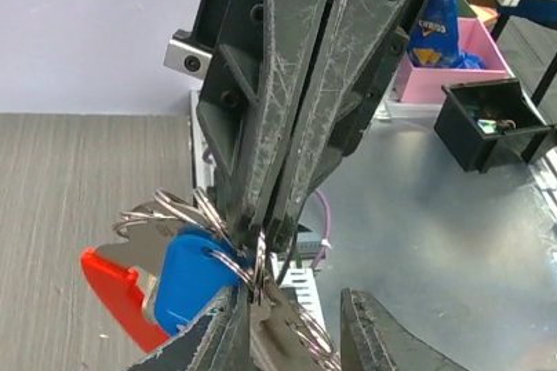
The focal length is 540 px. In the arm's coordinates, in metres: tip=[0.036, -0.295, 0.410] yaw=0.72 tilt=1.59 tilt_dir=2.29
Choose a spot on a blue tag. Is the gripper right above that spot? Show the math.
Blue tag: at (193, 275)
Spot straight below the gripper: below the picture
Offset right in the picture ≈ -0.028 m
Offset up in the picture ≈ 0.002 m
Picture right, in the arm's axes = (cos(yaw), sin(yaw)) = (cos(0.72), sin(0.72)) = (0.752, 0.659)
Picture up, in the arm's axes = (-sin(yaw), cos(yaw)) = (-0.659, 0.752)
Move = offset right × picture right + offset up × picture up = -0.028 × (0.752, 0.659) + 0.002 × (-0.659, 0.752) = (-0.022, -0.017) m
Goal = tip + move = (0.036, -0.295) + (-0.022, -0.017) = (0.014, -0.312) m
Distance to move = √((-0.022)² + (-0.017)²) = 0.028 m
Lined up (within 0.02 m)? 0.028 ≥ 0.02, so no
